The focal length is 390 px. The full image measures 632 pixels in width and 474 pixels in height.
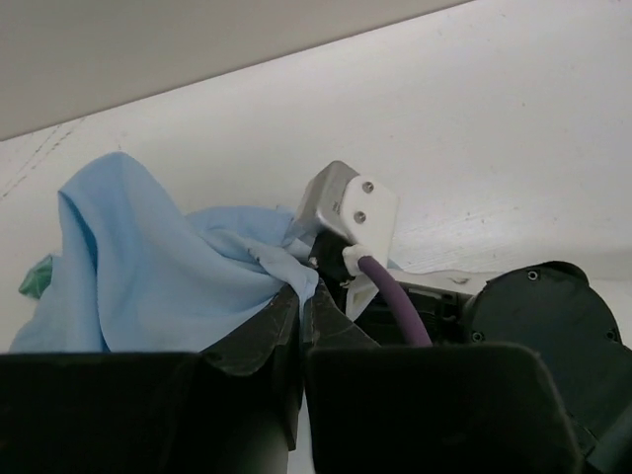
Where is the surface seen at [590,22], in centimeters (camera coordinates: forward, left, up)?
(51.1, -36.2, 29.4)

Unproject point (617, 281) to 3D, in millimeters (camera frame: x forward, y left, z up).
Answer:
(440, -344, -45)

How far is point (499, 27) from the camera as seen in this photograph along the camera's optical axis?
521 mm

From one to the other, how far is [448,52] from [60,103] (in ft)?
1.740

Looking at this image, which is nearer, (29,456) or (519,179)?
(29,456)

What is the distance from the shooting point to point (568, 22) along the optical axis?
51.4cm

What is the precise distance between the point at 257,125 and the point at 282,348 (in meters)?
0.478

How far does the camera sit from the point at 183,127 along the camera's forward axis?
532 mm

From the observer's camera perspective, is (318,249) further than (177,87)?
No

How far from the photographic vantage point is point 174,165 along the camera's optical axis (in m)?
0.522

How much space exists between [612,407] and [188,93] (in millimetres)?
565

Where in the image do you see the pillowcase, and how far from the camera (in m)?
[128,276], 0.249 m

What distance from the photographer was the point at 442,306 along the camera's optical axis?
226mm

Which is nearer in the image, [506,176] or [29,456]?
[29,456]

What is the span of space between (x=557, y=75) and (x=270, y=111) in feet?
1.249

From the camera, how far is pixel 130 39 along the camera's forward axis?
452 millimetres

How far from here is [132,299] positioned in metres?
0.248

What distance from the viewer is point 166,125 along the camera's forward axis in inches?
21.07
